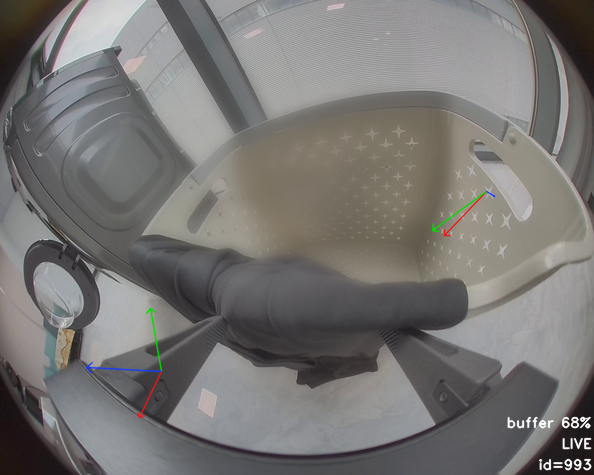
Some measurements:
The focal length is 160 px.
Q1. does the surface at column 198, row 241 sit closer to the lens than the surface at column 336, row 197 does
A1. Yep.

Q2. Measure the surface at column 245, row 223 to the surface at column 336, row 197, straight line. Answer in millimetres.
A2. About 191 millimetres.

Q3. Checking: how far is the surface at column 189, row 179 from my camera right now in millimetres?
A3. About 200 millimetres.

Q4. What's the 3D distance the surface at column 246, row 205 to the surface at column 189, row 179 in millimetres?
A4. About 120 millimetres.

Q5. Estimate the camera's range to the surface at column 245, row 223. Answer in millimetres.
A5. About 303 millimetres.

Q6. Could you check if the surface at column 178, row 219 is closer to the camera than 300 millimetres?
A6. Yep.

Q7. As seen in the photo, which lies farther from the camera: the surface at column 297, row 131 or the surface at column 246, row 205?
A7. The surface at column 246, row 205.

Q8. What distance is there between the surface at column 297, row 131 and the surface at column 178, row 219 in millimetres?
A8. About 220 millimetres.

